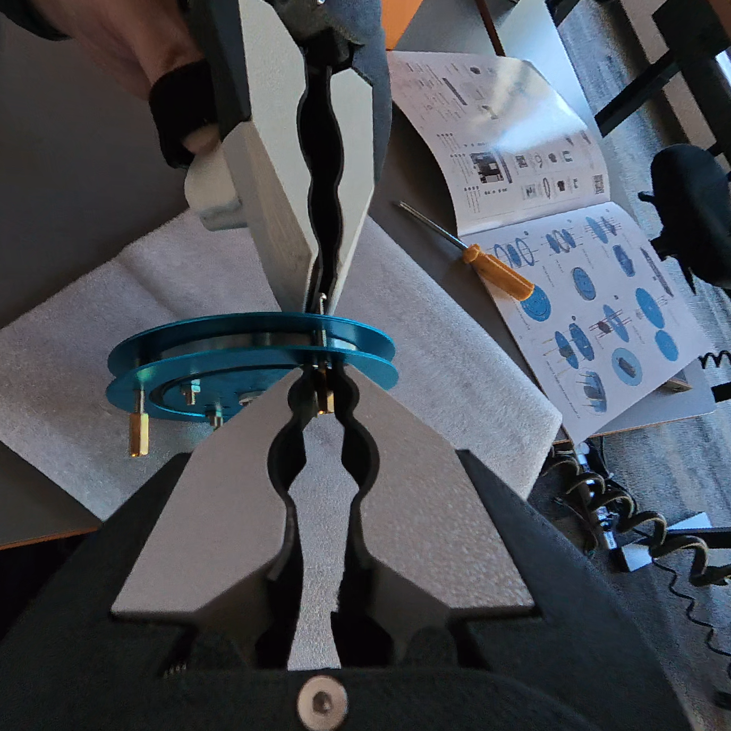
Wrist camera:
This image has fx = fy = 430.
From the camera's viewpoint, is the surface at <688, 175> closer in than the surface at <254, 5>?
Answer:
No.
From the camera's viewpoint, is the surface at <712, 661> closer in than the surface at <539, 229>?
Answer:
No.
From the camera's viewpoint, is the surface at <10, 49> closer in than the surface at <291, 596>?
Answer:
No.
The surface at <320, 453> — depth?
Answer:
~25.3cm.
